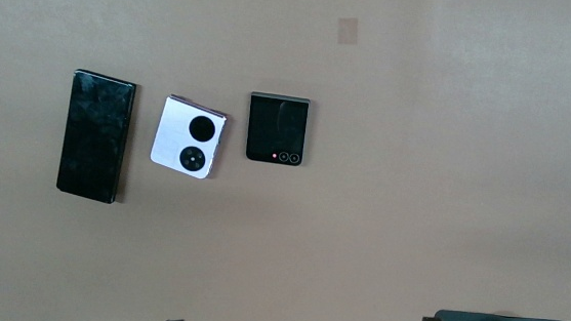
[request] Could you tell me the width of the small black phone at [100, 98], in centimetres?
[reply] approximately 7.4 centimetres
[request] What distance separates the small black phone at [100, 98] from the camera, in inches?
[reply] approximately 18.8 inches
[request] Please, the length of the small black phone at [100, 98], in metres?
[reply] approximately 0.156 metres
